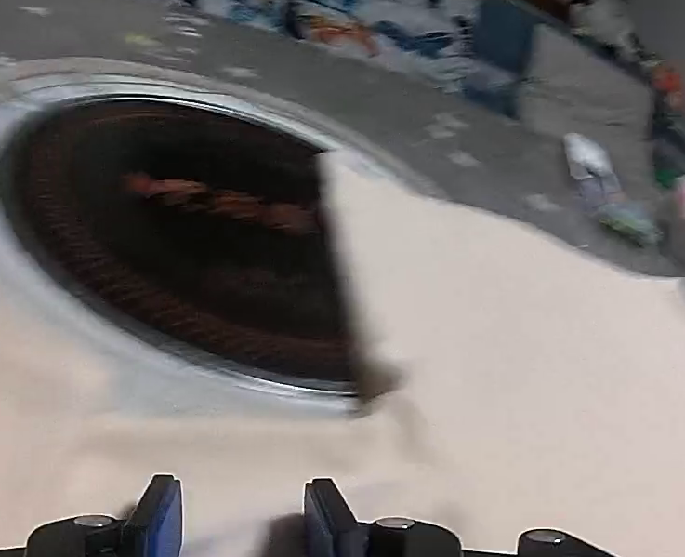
I need to know which is nearer the camera, the surface at (72, 77) or the surface at (317, 21).

The surface at (72, 77) is nearer the lens.

Which of the surface at (164, 92) and the surface at (141, 168) is the camera farther from?

That would be the surface at (164, 92).

camera to the surface at (26, 160) distance pls
I need it in inches.

Close to 11.3 inches.

Relative to the camera, is the surface at (49, 311) farther off than the surface at (373, 532)?

Yes

Can you estimate how far the surface at (26, 160) is from the surface at (141, 168), in inches?

About 2.3 inches.

